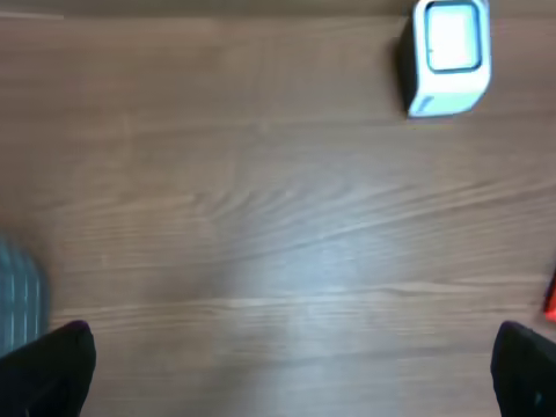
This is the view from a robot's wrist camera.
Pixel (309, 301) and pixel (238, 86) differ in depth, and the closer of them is pixel (309, 301).
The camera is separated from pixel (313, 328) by 418 millimeters.
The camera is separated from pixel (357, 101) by 496 millimeters.
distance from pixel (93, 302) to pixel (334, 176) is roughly 311 millimeters
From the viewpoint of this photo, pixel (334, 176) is 466 millimeters away.
